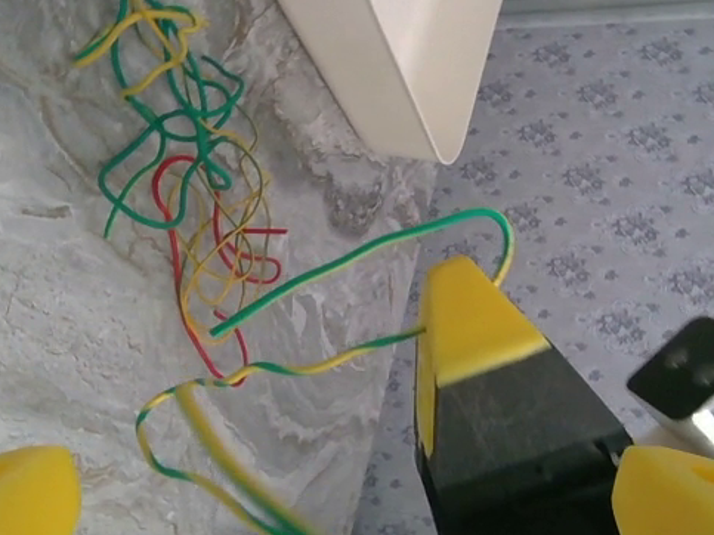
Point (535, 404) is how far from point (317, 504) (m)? 0.417
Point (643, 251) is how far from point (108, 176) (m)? 0.589
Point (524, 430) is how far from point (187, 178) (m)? 0.207
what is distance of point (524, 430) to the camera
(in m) 0.175
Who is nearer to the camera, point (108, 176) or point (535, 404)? point (535, 404)
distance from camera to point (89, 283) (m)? 0.277
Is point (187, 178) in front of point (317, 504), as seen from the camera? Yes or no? yes
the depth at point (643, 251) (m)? 0.663
